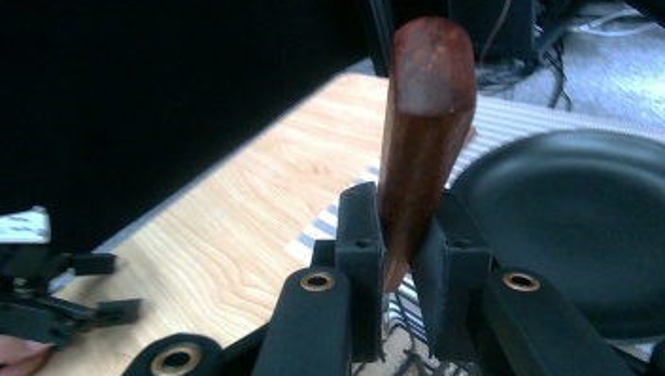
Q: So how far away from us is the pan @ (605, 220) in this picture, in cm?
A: 31.2
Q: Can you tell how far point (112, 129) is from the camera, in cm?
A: 103.3
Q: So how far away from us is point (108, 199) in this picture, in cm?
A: 106.6
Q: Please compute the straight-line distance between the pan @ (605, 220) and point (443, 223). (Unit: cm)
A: 30.1
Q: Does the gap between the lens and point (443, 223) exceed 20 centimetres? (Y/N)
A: N
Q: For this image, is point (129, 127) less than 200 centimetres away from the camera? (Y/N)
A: Y
